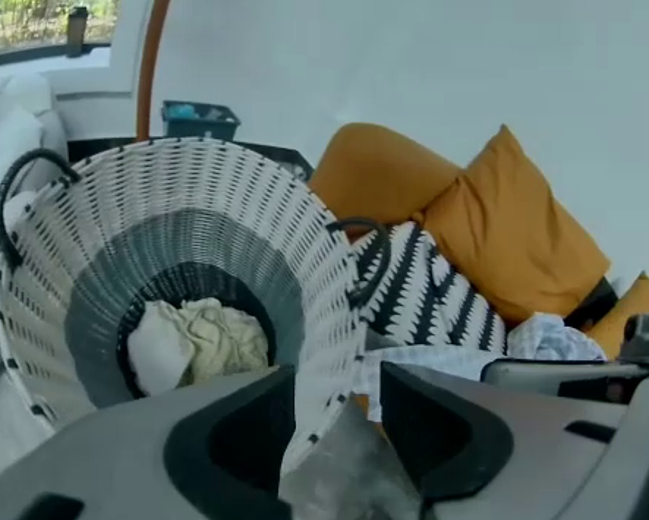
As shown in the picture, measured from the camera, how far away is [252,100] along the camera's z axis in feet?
2.673

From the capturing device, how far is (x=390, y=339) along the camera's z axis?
0.950 feet

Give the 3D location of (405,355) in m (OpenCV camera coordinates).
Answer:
(0.108, 0.129, 0.275)

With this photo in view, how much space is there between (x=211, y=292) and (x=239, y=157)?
0.334m

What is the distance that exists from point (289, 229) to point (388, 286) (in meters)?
0.187

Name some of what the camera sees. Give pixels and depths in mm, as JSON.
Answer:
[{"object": "basket", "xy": [224, 197], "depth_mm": 395}]

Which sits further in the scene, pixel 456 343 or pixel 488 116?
pixel 488 116

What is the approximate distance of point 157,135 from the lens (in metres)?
0.705

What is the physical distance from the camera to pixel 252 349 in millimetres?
457

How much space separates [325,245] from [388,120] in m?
0.834

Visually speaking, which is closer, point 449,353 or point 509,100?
point 449,353

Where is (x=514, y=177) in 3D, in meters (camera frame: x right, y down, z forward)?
(0.436, -0.189, 0.392)

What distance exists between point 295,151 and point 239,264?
0.932 meters

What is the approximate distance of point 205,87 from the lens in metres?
0.669

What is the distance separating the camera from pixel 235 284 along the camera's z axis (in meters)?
0.500

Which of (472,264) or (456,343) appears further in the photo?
(472,264)

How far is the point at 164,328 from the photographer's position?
35.2cm

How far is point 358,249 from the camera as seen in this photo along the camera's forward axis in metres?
0.354
